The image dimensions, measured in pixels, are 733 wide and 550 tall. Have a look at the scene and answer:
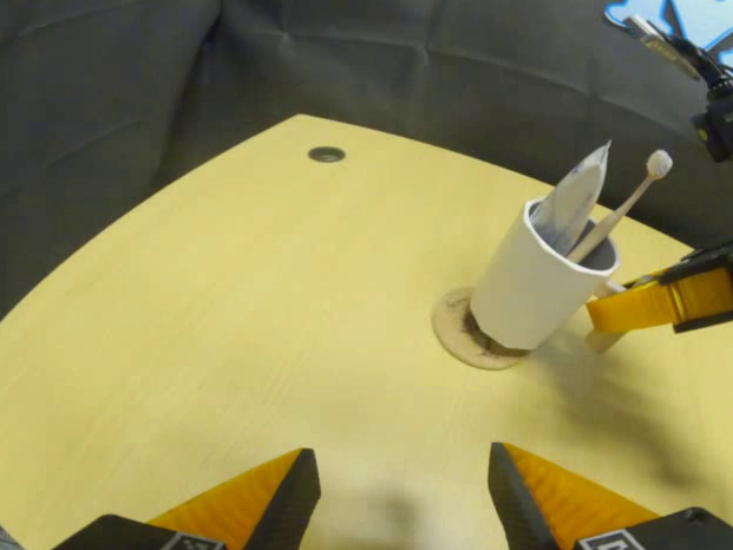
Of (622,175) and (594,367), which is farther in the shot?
(622,175)

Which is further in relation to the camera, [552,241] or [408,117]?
[408,117]

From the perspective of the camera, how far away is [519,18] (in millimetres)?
529

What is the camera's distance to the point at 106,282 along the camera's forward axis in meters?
0.326

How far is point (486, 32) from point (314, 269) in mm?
655

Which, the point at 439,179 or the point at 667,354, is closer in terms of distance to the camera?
the point at 667,354

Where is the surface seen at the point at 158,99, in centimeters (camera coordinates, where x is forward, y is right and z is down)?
(77.2, -56.0, -52.1)

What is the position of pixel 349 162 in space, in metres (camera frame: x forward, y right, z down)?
(0.582, -0.030, -0.207)

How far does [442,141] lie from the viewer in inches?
30.39

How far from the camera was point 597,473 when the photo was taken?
0.234 meters

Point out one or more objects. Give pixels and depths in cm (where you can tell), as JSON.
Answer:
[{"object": "wooden toothbrush", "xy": [630, 194]}, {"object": "pale wooden table", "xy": [217, 329], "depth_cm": 31.1}, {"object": "round cork coaster", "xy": [453, 326], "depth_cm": 34.6}, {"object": "white cup", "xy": [530, 276], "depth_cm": 25.2}, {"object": "toothpaste tube", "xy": [573, 197], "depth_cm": 22.5}]

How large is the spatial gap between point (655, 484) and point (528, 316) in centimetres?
24.2

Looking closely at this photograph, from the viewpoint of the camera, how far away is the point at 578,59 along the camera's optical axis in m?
0.527

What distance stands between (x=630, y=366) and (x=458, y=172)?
44.7 cm

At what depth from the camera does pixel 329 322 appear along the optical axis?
1.103 ft

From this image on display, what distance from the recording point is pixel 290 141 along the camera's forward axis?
2.044 ft

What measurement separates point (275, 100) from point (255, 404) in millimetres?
914

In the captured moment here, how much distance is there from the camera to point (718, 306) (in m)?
0.152
